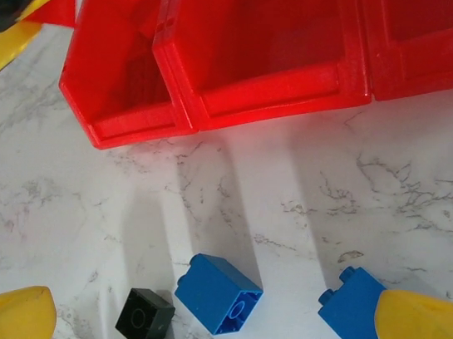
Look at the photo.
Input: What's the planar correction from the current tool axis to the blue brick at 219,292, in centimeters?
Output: 0.2 centimeters to the right, 7.0 centimeters down
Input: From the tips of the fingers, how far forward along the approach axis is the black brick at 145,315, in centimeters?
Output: 9.8 centimeters
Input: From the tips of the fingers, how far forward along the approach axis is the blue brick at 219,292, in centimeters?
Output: 7.8 centimeters
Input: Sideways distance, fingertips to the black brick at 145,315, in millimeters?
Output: 49 millimeters to the left
